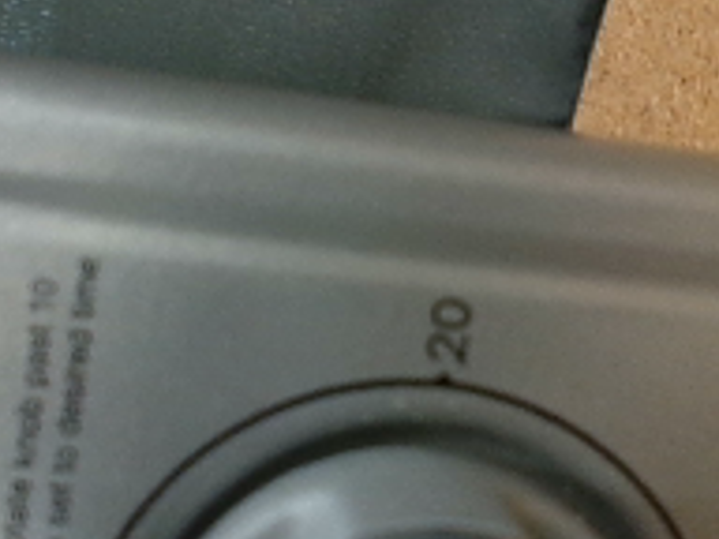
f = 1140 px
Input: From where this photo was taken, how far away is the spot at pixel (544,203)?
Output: about 75 mm
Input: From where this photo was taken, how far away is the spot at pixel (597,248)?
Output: about 76 mm
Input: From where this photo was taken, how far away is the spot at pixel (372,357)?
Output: about 74 mm
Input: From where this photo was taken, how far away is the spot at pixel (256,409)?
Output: about 73 mm
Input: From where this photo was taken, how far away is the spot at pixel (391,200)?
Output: about 74 mm
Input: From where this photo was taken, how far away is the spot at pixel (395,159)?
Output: about 74 mm
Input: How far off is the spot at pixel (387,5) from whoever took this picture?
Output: about 348 mm
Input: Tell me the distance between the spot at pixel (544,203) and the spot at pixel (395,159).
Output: about 10 mm
